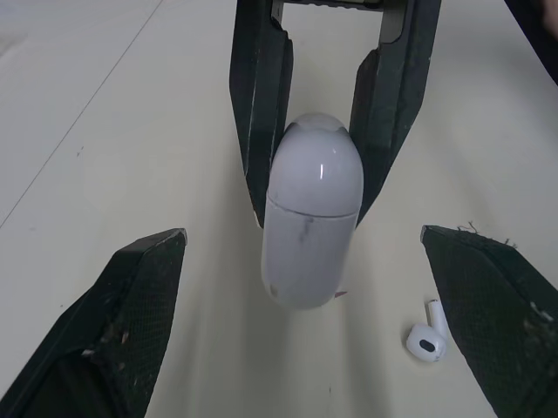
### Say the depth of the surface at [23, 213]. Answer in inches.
It's roughly 9.3 inches from the lens.

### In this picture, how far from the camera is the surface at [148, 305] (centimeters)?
Estimated at 7.2 centimeters.

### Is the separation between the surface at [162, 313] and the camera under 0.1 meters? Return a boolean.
true

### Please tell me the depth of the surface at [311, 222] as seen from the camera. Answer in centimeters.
The camera is 7.5 centimeters from the surface at [311, 222].

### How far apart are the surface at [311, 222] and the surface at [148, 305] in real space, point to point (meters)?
Roughly 0.039 meters in a straight line.

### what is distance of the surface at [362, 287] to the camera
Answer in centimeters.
It's about 17.9 centimeters away.

